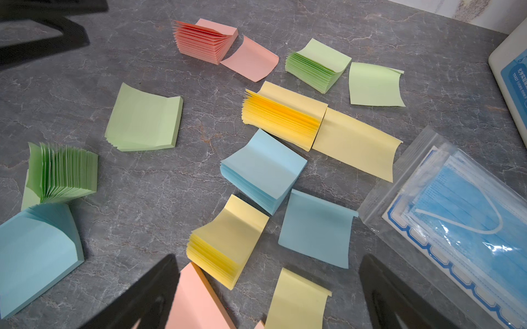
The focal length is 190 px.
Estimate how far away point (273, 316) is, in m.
0.187
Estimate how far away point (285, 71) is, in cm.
32.0
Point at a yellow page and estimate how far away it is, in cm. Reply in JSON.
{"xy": [299, 302], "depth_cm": 19.0}
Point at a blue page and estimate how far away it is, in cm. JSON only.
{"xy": [316, 228], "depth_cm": 21.5}
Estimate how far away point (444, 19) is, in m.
0.361
